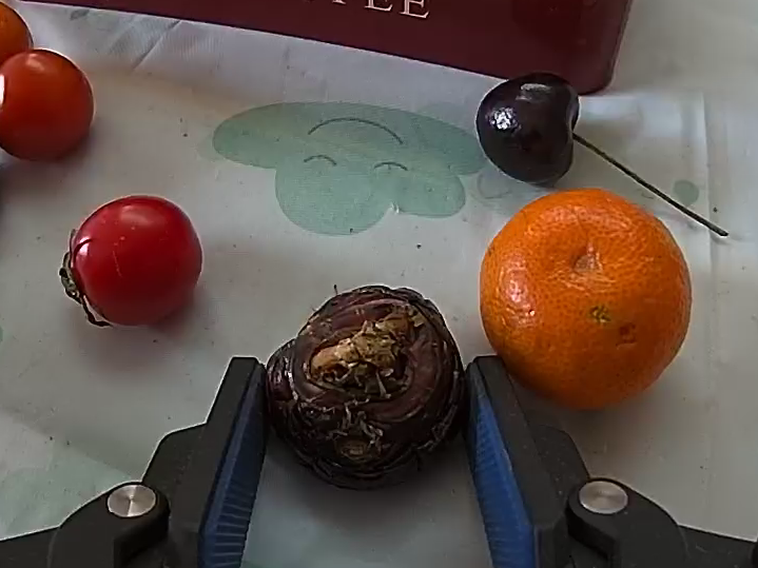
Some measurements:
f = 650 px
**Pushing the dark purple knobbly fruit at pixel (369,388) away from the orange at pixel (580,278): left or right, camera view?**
left

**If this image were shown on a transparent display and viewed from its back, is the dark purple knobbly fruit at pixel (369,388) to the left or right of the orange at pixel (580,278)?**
right

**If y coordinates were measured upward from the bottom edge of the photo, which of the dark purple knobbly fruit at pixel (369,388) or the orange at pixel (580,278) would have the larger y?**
the orange

